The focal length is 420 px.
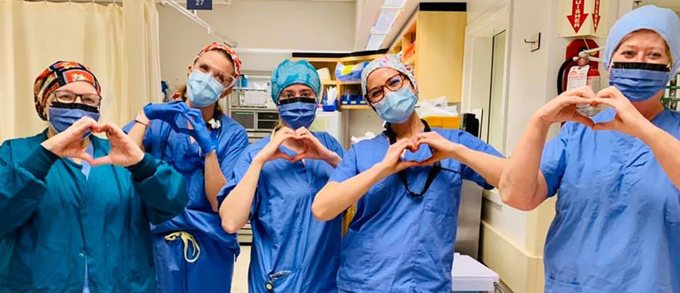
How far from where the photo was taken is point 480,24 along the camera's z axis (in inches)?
110

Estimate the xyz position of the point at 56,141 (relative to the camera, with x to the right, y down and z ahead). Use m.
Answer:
(-0.69, -0.01, 1.01)

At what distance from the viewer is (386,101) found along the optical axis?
4.04ft

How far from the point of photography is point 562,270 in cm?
102

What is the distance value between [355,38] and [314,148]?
4286mm

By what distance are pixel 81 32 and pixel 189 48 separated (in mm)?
3203

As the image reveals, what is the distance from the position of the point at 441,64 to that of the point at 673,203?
2402 mm

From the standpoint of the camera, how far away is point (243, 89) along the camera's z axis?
212 inches

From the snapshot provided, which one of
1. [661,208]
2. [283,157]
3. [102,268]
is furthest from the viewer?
[283,157]

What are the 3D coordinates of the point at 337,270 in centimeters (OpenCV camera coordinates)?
(-1, 40, 134)

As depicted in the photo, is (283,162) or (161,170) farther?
(283,162)

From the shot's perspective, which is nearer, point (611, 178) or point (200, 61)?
point (611, 178)

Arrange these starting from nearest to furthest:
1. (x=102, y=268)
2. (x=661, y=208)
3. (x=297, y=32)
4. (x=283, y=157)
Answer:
(x=661, y=208)
(x=102, y=268)
(x=283, y=157)
(x=297, y=32)

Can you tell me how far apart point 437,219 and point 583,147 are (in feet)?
1.37

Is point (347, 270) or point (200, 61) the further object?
point (200, 61)

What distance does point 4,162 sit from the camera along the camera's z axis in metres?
1.06

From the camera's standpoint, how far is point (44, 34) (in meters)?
2.80

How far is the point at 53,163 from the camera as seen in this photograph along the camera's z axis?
1041mm

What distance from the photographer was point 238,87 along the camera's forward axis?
540 cm

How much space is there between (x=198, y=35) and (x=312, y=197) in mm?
5218

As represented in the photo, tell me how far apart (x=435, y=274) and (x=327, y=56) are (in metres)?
3.94

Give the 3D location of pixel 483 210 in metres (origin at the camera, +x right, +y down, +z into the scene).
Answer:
(0.83, 0.37, 2.44)

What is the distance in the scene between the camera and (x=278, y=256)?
129cm
